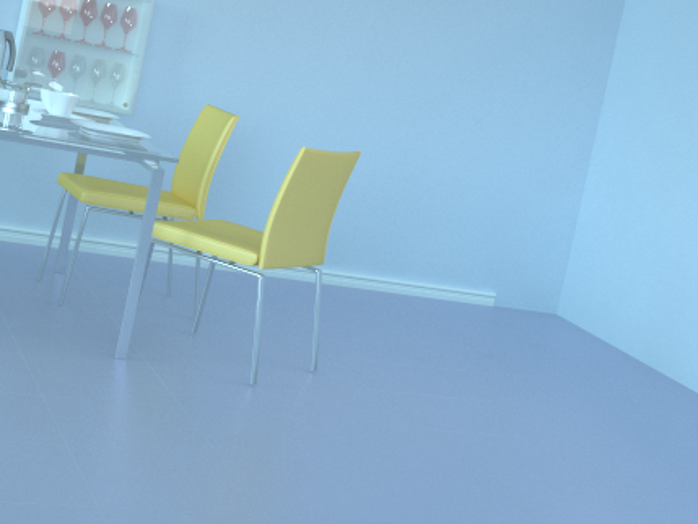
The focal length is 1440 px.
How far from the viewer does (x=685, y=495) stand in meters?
3.93

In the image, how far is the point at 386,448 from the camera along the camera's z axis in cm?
384

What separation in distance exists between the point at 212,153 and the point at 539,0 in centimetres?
205

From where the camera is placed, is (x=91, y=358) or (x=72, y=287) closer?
(x=91, y=358)

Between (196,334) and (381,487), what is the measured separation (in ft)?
4.64

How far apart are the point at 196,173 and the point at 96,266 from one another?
2.56 ft

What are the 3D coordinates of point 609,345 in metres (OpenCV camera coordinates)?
(1.10, 0.36, 6.06)

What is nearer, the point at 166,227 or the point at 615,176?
the point at 166,227

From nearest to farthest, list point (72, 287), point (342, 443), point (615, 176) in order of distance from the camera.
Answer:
point (342, 443) → point (72, 287) → point (615, 176)

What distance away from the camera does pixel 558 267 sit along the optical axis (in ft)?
21.6

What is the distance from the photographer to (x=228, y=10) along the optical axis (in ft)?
19.2

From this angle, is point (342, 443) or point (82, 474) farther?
point (342, 443)

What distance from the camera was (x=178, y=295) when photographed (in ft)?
17.5

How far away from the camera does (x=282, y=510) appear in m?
3.20

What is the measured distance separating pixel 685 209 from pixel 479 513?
2590 millimetres

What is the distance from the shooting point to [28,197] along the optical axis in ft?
18.8

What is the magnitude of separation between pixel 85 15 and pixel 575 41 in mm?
2170

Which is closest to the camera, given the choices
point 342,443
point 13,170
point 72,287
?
point 342,443

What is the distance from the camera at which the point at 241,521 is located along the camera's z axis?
3.08 meters

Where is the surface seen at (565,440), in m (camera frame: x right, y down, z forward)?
(0.64, 0.53, 4.29)

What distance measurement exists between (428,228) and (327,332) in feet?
4.18

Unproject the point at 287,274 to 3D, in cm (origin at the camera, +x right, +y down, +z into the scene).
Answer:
(-25, 5, 614)

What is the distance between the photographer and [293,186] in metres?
4.18
